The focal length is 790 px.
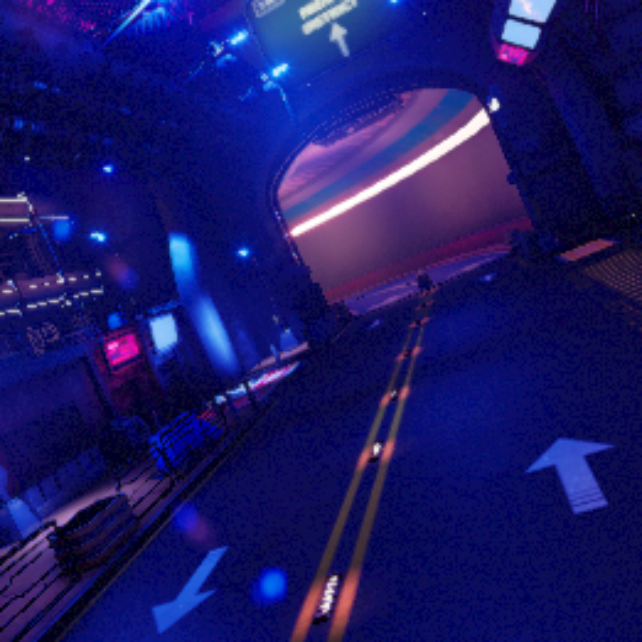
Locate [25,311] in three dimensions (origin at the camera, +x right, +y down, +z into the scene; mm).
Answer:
(-14393, -460, 36196)

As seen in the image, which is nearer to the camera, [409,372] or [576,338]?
[576,338]

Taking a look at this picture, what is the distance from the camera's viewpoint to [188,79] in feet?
101

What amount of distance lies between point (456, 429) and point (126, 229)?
34.0 metres

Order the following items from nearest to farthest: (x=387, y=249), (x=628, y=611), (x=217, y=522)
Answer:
(x=628, y=611) < (x=217, y=522) < (x=387, y=249)

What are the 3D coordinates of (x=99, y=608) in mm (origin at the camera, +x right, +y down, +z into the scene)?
(-3694, 4809, 12302)

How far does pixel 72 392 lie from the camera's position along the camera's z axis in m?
27.7

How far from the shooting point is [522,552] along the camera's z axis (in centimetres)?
900

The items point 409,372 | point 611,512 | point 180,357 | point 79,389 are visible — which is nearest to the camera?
point 611,512

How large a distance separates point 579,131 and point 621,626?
119 feet

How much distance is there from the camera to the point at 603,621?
7132 millimetres

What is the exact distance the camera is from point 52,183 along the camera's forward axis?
4553 centimetres

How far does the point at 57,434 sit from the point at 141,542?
1082 centimetres

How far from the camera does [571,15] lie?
41.0 meters

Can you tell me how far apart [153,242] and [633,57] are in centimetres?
2508

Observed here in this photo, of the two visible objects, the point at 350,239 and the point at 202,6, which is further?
the point at 350,239

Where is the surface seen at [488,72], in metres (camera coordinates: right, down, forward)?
(7.69, -12.19, 43.24)

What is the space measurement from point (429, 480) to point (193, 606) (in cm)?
416

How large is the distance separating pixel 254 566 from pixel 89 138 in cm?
1903

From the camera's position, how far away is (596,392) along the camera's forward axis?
1408cm

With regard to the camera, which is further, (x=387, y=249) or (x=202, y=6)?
(x=387, y=249)

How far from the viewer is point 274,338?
46.1m

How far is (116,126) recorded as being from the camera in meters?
27.9
